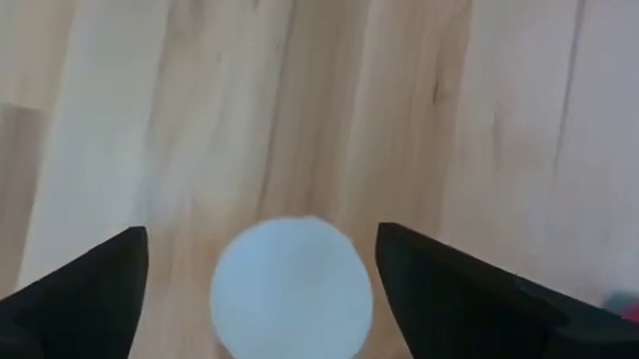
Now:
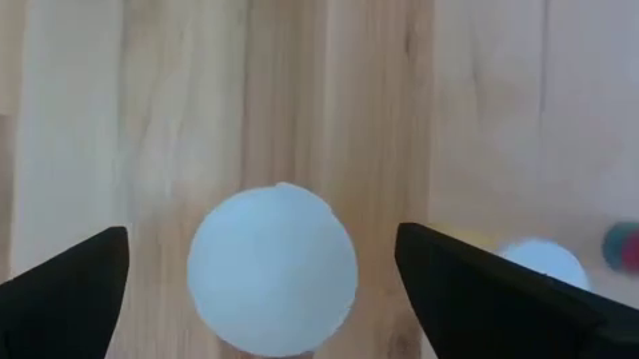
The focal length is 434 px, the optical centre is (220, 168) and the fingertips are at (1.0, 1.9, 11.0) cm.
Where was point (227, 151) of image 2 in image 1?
[250, 176]
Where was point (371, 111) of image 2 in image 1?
[393, 154]
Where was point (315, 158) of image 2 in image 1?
[335, 191]
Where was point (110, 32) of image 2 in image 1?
[150, 48]
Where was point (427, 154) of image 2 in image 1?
[441, 201]
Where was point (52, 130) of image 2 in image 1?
[83, 132]
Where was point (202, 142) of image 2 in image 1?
[226, 164]
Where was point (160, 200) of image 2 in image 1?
[180, 217]
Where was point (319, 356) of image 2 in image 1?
out of view
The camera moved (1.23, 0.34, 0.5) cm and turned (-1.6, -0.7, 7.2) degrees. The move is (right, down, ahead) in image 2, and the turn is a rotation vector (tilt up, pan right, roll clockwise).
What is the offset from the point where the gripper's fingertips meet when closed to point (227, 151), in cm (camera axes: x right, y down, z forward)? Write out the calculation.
Same point in image 1: (250, 176)
Lens distortion: small
With the camera's turn undone = (250, 176) rotated by (1.6, 0.7, -7.2) degrees = (255, 160)
Disparity in x = 255 - 227 = 28 px
Pixels from centre = 255 - 220 = 35 px
Depth = (focal length · move right - pixels from centre · move ahead) / disparity = (434 · 1.23 - 35 · 0.5) / 28 = (533.82 - 17.5) / 28 = 516.32 / 28 = 18.4 cm
Right of the camera = (x - centre x) · depth / focal length = (227 - 220) · 18.4 / 434 = 0.3 cm
Down from the camera = (y - centre y) · depth / focal length = (151 - 168) · 18.4 / 434 = -0.7 cm
Offset = (right, down, depth) - fingertips = (0.3, -0.7, 18.4) - (1.0, 1.9, 11.0) = (-0.7, -2.6, 7.4) cm
Between the fingers? no
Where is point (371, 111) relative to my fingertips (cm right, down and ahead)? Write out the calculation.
Same point in image 1: (393, 154)
Lens distortion: small
With the camera's turn undone = (393, 154) rotated by (1.6, 0.7, -7.2) degrees = (396, 120)
Disparity in x = 396 - 371 = 25 px
Pixels from centre = 396 - 220 = 176 px
Depth = (focal length · move right - pixels from centre · move ahead) / disparity = (434 · 1.23 - 176 · 0.5) / 25 = (533.82 - 88) / 25 = 445.82 / 25 = 17.8 cm
Right of the camera = (x - centre x) · depth / focal length = (371 - 220) · 17.8 / 434 = 6.2 cm
Down from the camera = (y - centre y) · depth / focal length = (111 - 168) · 17.8 / 434 = -2.3 cm
Offset = (right, down, depth) - fingertips = (6.2, -2.3, 17.8) - (1.0, 1.9, 11.0) = (5.2, -4.2, 6.8) cm
Between the fingers? no
